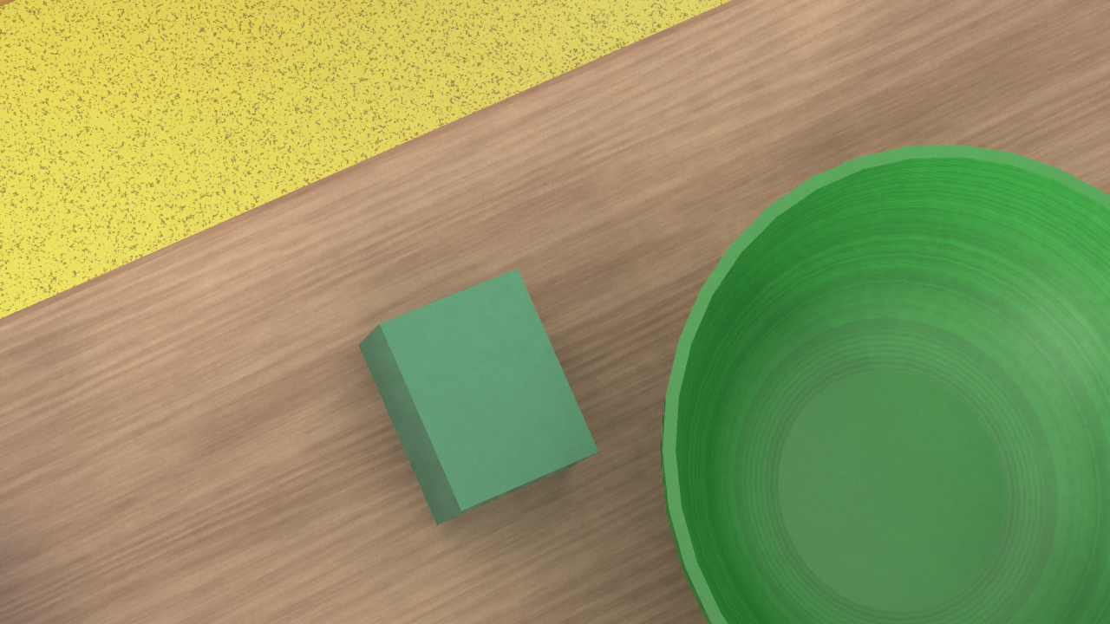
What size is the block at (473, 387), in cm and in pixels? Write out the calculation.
True span: about 4.7 cm
Endpoints: (436, 301), (518, 489)
Span in the image = sqrt((518 - 436)^2 + (489 - 301)^2) = 205 px
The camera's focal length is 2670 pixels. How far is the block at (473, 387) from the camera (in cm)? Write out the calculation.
Distance = focal length * true span / span in the image = 2670 * 4.7 / 205 = 61.2 cm
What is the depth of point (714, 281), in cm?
59.9
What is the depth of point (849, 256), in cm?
64.4
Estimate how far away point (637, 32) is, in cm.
163.6
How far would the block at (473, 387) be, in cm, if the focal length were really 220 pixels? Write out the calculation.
Distance = focal length * true span / span in the image = 220 * 4.7 / 205 = 5.0 cm
